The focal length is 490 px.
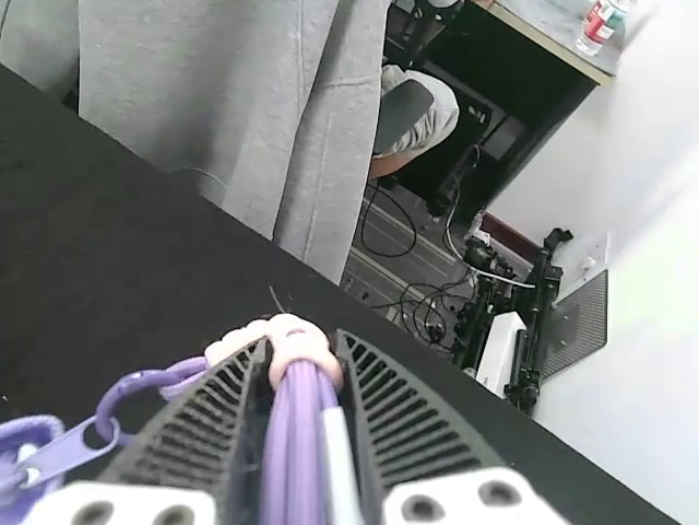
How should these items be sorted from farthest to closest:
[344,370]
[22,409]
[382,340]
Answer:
1. [382,340]
2. [22,409]
3. [344,370]

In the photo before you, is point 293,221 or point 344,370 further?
point 293,221

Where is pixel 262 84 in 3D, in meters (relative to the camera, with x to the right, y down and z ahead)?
(-0.088, -0.165, 0.458)

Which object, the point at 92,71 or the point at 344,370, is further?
the point at 92,71

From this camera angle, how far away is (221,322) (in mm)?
376

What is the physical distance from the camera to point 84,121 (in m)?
0.423

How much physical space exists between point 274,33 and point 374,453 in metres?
0.424

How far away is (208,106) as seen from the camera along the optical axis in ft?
1.590

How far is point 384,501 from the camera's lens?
0.078 meters

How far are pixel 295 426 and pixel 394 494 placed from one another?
32mm

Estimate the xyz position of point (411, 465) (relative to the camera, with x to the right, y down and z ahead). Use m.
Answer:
(0.009, 0.035, 0.086)

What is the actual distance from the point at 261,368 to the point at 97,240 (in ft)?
1.025

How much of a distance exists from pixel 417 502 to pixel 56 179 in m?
0.407

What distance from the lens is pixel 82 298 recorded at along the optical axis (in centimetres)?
34.6

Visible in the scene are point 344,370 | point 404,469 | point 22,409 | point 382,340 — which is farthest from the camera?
point 382,340

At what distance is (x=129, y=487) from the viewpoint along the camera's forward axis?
7.7 cm

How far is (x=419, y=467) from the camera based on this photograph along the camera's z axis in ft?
0.281

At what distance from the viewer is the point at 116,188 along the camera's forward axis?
403mm

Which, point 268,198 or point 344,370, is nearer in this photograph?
point 344,370

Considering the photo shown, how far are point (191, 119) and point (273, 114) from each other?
90mm

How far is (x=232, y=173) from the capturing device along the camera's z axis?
19.84 inches

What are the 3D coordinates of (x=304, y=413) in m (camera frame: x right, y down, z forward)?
(-0.012, 0.033, 0.107)
